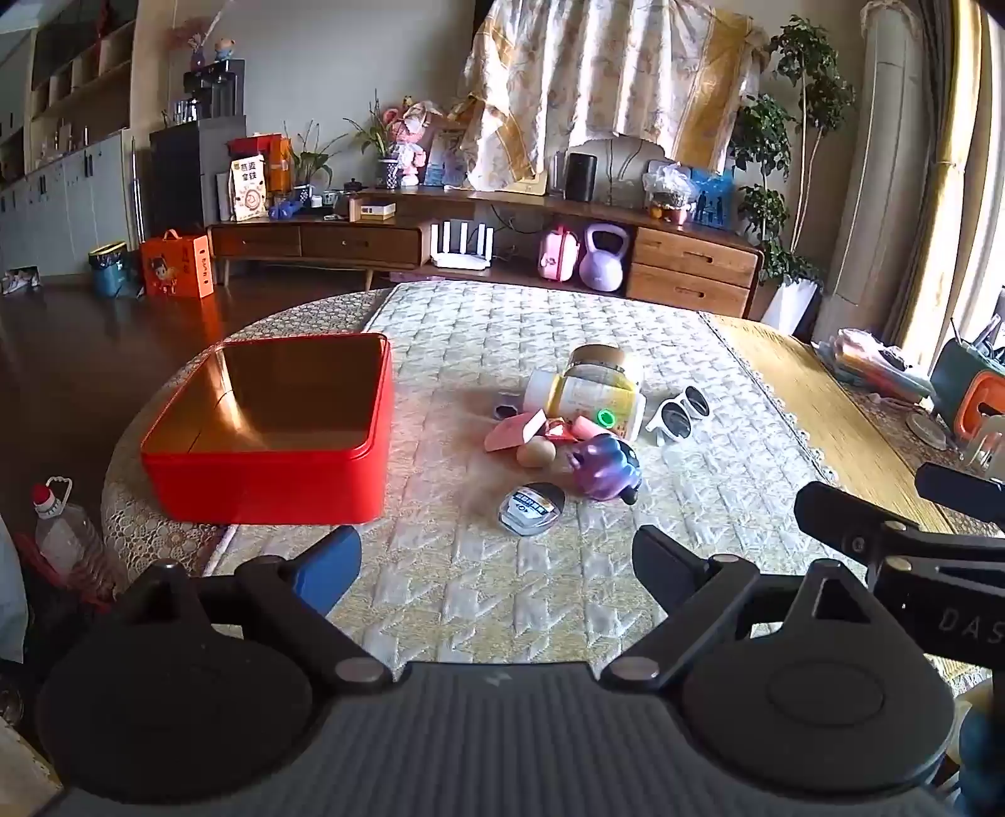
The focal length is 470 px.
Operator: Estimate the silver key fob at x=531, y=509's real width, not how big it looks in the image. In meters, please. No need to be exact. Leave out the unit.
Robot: 0.04
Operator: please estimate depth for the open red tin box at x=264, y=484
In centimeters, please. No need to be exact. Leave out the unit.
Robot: 29
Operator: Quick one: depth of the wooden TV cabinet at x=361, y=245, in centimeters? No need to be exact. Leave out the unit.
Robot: 186
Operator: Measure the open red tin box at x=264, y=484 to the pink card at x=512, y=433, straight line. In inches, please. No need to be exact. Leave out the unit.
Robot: 8
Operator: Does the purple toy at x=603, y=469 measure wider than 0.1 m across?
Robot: No.
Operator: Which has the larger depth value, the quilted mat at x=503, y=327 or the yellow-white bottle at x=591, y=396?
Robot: quilted mat
